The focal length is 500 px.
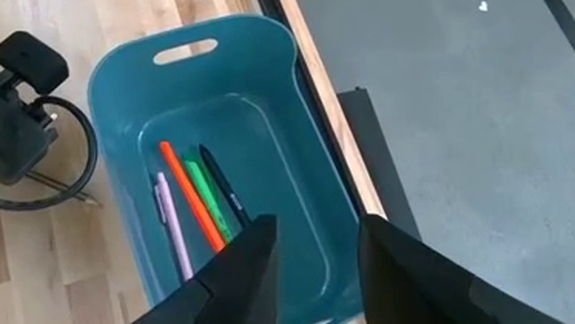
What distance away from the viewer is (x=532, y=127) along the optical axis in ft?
5.570

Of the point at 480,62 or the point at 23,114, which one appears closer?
the point at 23,114

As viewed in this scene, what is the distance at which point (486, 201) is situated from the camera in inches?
61.84

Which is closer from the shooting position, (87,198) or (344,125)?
(87,198)

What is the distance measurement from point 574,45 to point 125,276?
1.922 metres

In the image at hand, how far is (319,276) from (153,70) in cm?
25.4

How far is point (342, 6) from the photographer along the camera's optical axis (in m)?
1.740

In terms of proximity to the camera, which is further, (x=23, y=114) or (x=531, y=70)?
(x=531, y=70)

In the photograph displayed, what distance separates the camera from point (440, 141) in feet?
5.307

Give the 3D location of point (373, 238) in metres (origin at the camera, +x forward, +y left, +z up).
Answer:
(0.094, -0.016, -0.014)

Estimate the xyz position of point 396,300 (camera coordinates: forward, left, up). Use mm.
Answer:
(82, -18, -22)

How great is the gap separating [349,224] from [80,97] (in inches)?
12.29

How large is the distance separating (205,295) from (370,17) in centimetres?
177.8

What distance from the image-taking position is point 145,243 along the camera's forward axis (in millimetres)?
479

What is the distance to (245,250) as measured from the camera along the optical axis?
0.085 metres

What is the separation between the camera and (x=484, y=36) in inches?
70.85

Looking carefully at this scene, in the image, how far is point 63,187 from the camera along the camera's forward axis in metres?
0.486

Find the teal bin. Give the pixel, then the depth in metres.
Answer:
(137, 102), 0.488 metres
